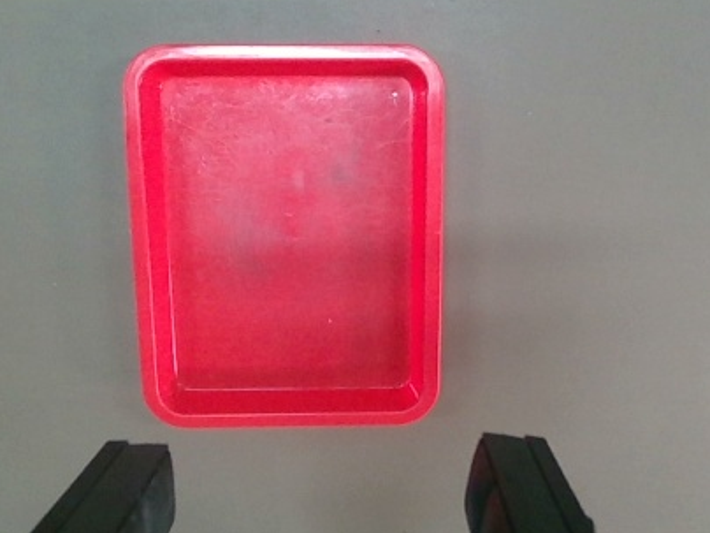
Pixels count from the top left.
is the surface at <109, 16> further away than 1 m from cam
Answer yes or no.
no
How far away from the viewer does the surface at <137, 484> sit? Reply in plain English.
0.195 m from the camera.
What's the z-distance of the surface at <623, 262> from the camera? Reply in plain English.
Depth: 0.615 m.
Say the depth of the surface at <329, 210>. Reply in plain English.
I'd estimate 0.604 m.
Can you estimate how far the surface at <137, 484> is from the surface at <109, 16>? Reply in plain English.
Straight line: 0.484 m.
If I'm looking through this camera, how far away is the surface at <419, 159>? Reply in plain English.
Close to 0.582 m.
how far the surface at <623, 262> from the surface at <417, 23>
Reply in plain English.
Approximately 0.283 m.
Give me the depth of the surface at <417, 23>. Reply in plain English.
Close to 0.569 m.
